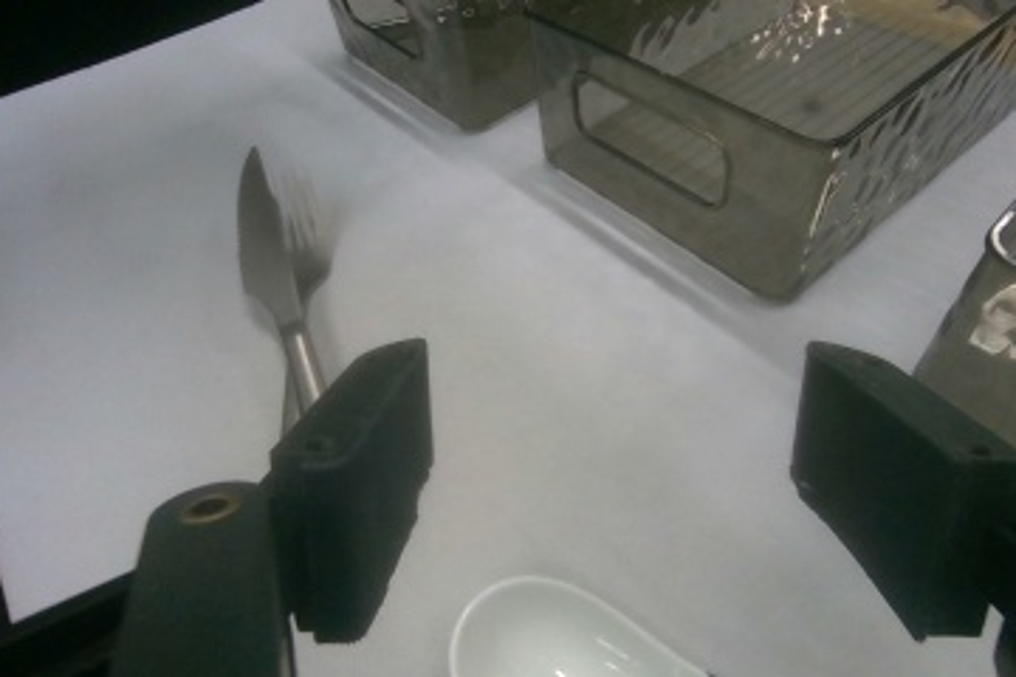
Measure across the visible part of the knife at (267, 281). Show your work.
Physical size ~ 2.0 cm
Edge pixels: (244, 287), (290, 276)
Size in the image = sqrt((290 - 244)**2 + (287 - 276)**2) = 47 px
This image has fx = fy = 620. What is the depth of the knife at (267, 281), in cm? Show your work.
Depth = focal length * physical size / size in the image = 620 * 2.0 / 47 = 26.4 cm
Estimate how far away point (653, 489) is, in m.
0.204
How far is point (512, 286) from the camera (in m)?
0.267
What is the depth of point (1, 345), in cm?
27.2
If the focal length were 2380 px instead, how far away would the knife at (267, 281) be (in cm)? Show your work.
Depth = focal length * physical size / size in the image = 2380 * 2.0 / 47 = 101.3 cm
